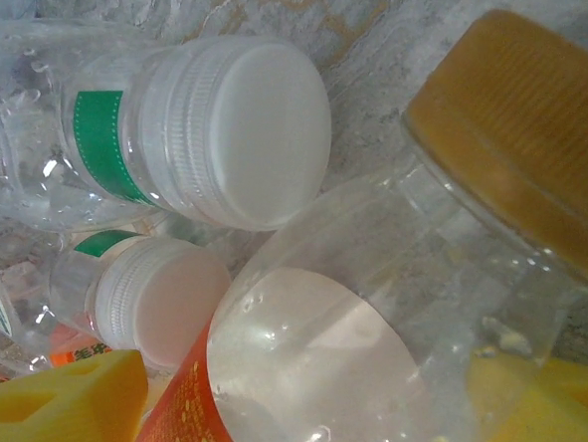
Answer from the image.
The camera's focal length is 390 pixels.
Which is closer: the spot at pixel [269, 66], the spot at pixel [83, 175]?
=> the spot at pixel [269, 66]
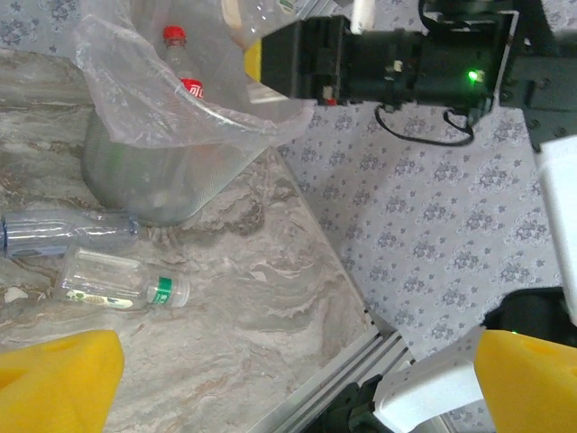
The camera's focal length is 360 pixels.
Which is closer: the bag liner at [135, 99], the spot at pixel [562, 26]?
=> the bag liner at [135, 99]
